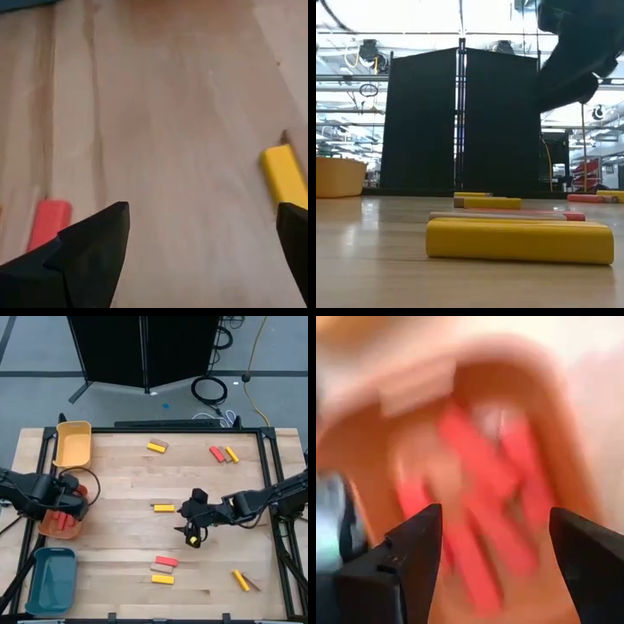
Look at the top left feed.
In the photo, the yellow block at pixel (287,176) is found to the right of the gripper.
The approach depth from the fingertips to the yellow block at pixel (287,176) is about 113 millimeters.
